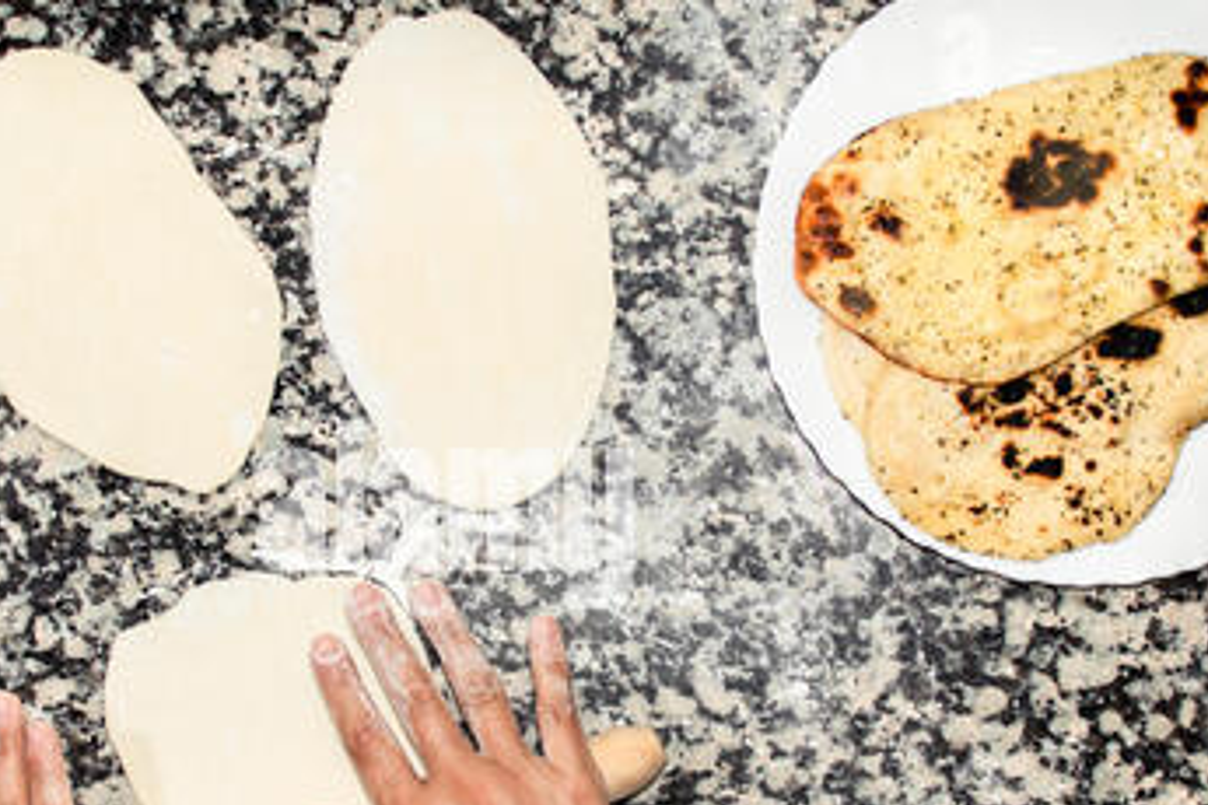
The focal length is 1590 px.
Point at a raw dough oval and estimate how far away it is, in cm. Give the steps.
Position in the image: (463, 257)
Opposite edges: (425, 19), (502, 505)
Size in pixels = √((502 - 425)² + (505 - 19)²) = 492 px
Real size ≈ 22.0 cm
Distance = focal length × real size / size in pixels = 1590 × 22.0 / 492 = 71.1 cm
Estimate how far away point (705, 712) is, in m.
0.72
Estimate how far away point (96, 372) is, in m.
0.71
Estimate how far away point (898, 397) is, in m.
0.68
